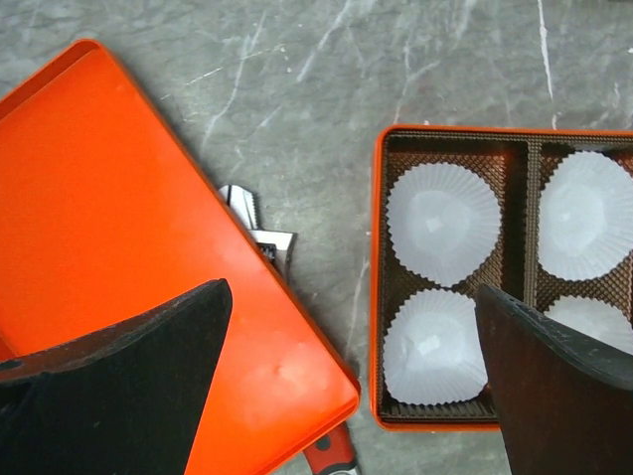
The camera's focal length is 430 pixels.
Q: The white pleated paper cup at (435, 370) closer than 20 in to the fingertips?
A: yes
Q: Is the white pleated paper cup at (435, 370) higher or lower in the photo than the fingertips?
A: lower
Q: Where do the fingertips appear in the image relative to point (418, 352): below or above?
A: above
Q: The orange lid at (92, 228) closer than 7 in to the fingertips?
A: no
